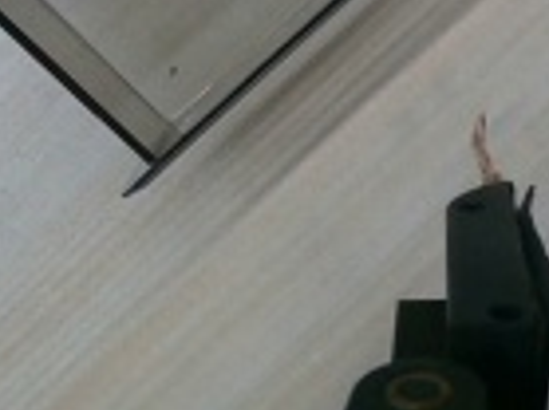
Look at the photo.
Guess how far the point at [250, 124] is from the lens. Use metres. ~0.185 metres.
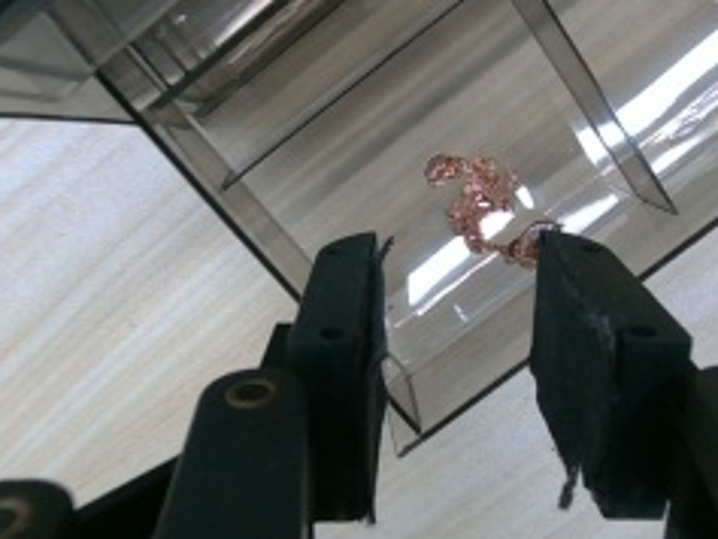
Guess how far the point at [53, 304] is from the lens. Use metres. ~0.188 metres.
